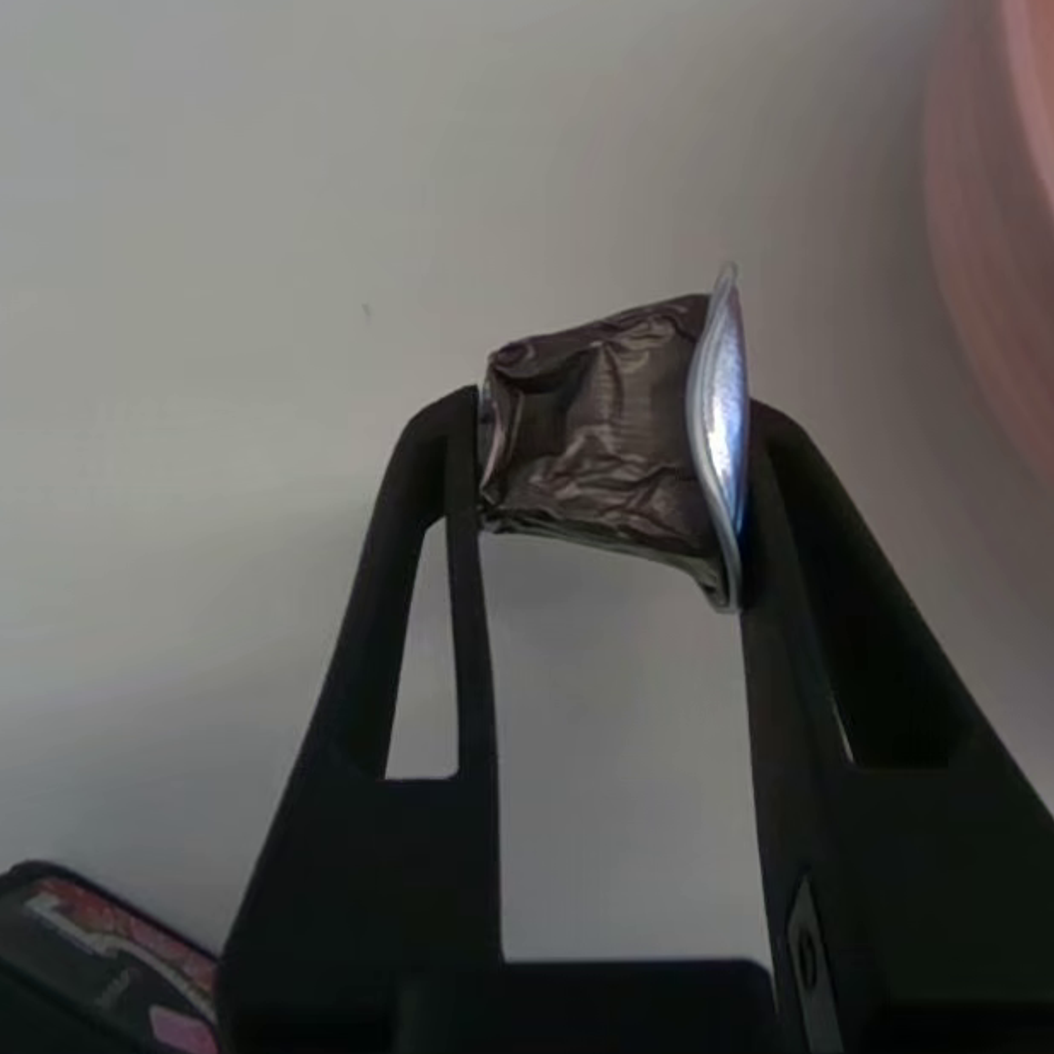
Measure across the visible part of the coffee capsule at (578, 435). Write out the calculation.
Real size ~ 2.6 cm
Edges: (479, 434), (746, 439)
Apparent size = sqrt((746 - 479)**2 + (439 - 434)**2) = 267 px
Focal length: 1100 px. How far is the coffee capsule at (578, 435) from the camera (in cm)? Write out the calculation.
Depth = focal length * real size / apparent size = 1100 * 2.6 / 267 = 10.7 cm
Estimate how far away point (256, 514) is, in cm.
17.4
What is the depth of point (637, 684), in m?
0.172
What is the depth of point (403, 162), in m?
0.188
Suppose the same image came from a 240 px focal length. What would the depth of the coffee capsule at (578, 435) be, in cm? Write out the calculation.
Depth = focal length * real size / apparent size = 240 * 2.6 / 267 = 2.3 cm
